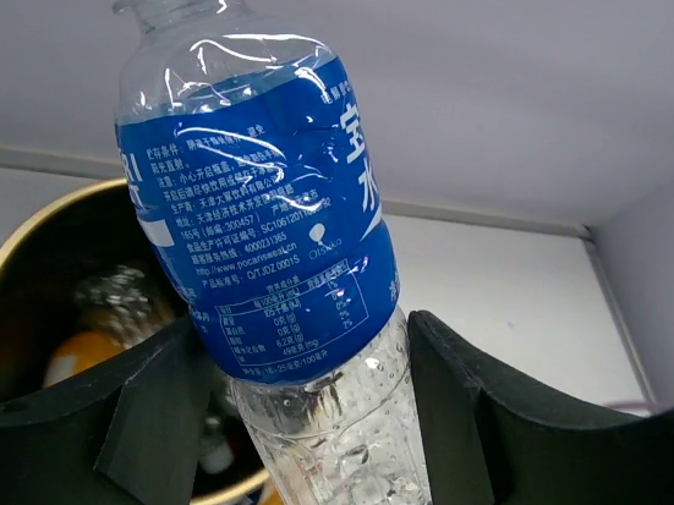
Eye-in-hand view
<question>How much distance separates the camera from the point at <399, 406> in centimetres? Tell me briefly.</question>
<answer>The camera is 14.3 centimetres from the point at <399, 406>.</answer>
<question>The point at <29, 40> is how far from the camera in centimetres? Tell me briefly.</question>
<answer>Depth: 47.3 centimetres.</answer>
<question>From the camera, how far is the point at <192, 146> in centimetres? Tell me briefly.</question>
<answer>The point at <192, 146> sits about 9.6 centimetres away.</answer>
<question>Guess how far the point at <448, 421> is from the lens. Use centimetres. Tell me briefly.</question>
<answer>About 10.0 centimetres from the camera.</answer>
<question>Between the point at <399, 406> and the point at <448, 421>, how far is it in centimetres? Tell me briefly.</question>
<answer>My estimate is 4.5 centimetres.</answer>
